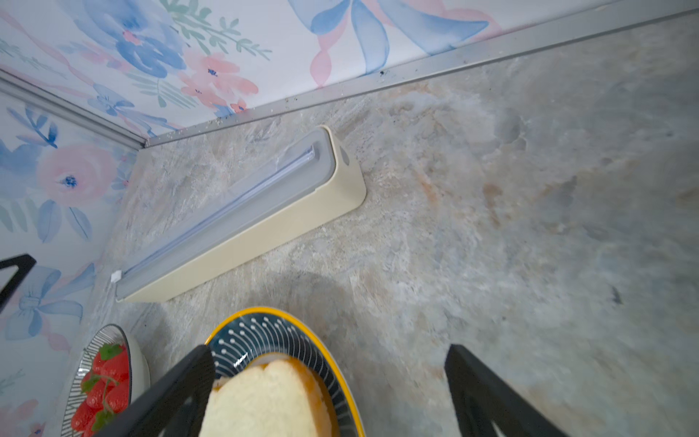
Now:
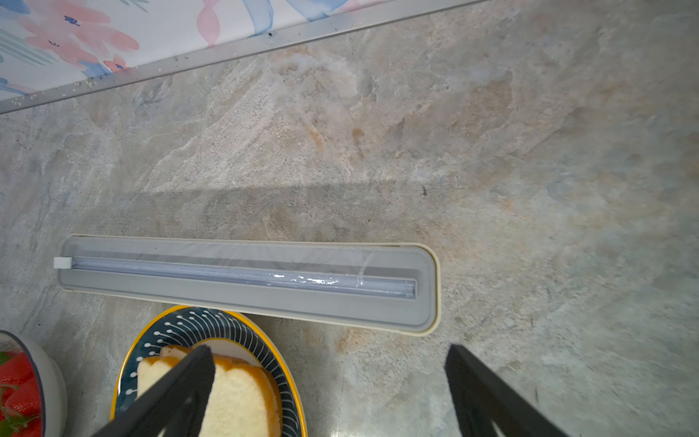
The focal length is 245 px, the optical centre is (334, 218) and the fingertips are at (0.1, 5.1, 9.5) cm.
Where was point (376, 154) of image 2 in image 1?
[521, 224]
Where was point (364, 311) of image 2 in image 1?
out of view
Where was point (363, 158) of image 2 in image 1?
[499, 226]
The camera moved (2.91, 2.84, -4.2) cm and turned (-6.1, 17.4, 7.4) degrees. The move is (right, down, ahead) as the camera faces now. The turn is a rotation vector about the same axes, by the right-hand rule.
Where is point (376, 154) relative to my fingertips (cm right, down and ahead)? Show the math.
In image 1: (521, 224)
Lens distortion: small
With the camera's turn undone = (521, 224) rotated by (6.1, -17.4, -7.4) degrees = (422, 183)
Disparity in x = 422 - 376 = 46 px
Pixels from centre = 422 - 334 = 88 px
Depth = (focal length * move right - pixels from centre * move ahead) / disparity = (245 * 2.91 - 88 * (-4.2)) / 46 = (712.95 - (-369.6)) / 46 = 1082.55 / 46 = 23.5 cm
Right of the camera ~ 4.0 cm
Down from the camera ~ -5.7 cm
Offset = (right, down, depth) - fingertips = (4.0, -5.7, 23.5) - (0.1, 5.1, 9.5) = (3.9, -10.8, 14.0) cm
Between the fingers? no
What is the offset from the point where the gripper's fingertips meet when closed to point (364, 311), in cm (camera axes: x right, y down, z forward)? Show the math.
In image 1: out of view, so can't triangulate
Depth ~ 16.3 cm
Right of the camera ~ 2.0 cm
Down from the camera ~ 5.8 cm
Offset = (right, down, depth) - fingertips = (2.0, 5.8, 16.3) - (0.1, 5.1, 9.5) = (1.9, 0.7, 6.8) cm
Between the fingers? no
